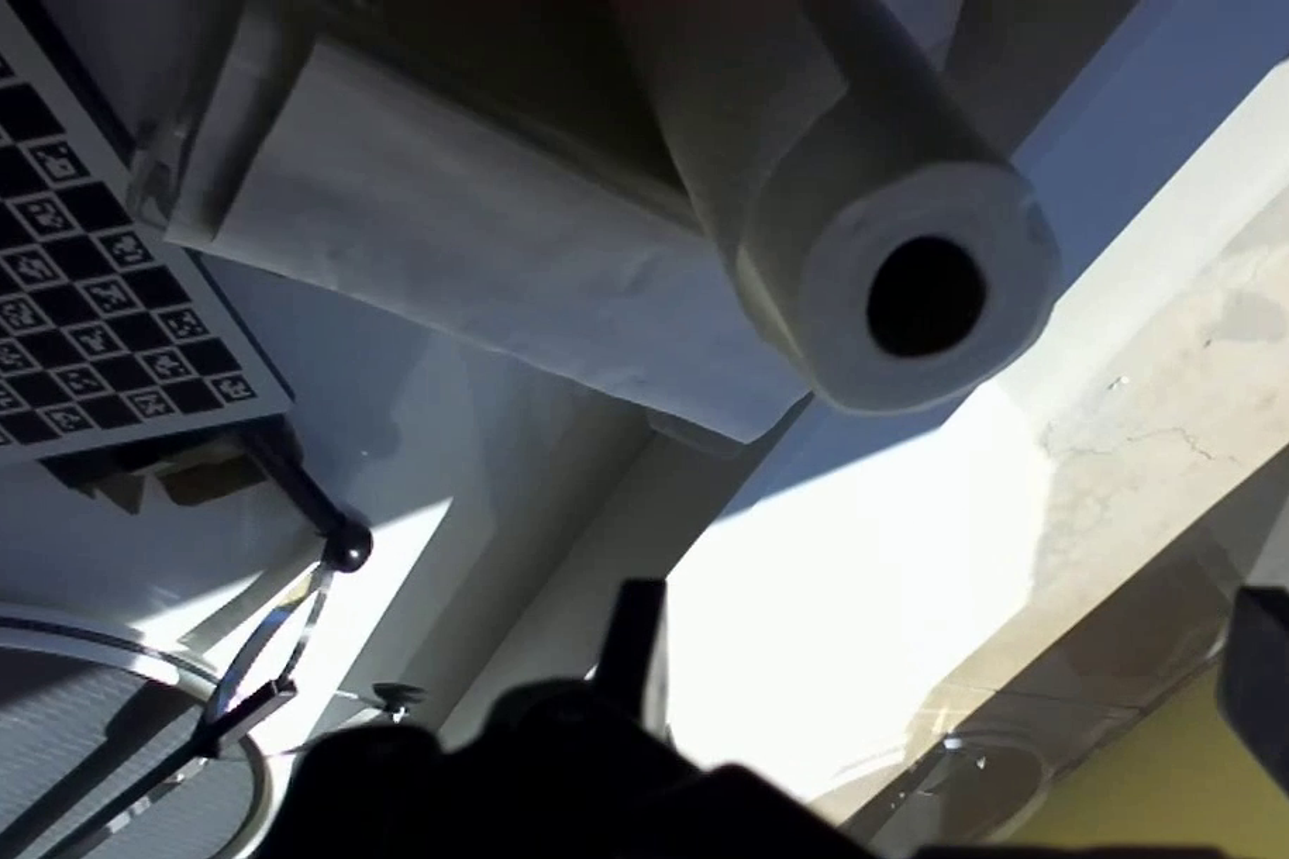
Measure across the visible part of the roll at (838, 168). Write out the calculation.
Physical size ≈ 8.3 cm
Opposite edges: (709, 236), (956, 108)
Size in the image = √((956 − 709)² + (236 − 108)²) = 278 px
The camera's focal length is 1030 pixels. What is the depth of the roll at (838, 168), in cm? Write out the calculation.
Depth = focal length × physical size ÷ size in the image = 1030 × 8.3 ÷ 278 = 30.8 cm
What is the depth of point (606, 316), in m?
0.394
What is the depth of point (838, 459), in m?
0.656
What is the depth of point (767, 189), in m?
0.298
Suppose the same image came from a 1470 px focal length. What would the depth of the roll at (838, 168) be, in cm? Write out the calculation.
Depth = focal length × physical size ÷ size in the image = 1470 × 8.3 ÷ 278 = 43.9 cm
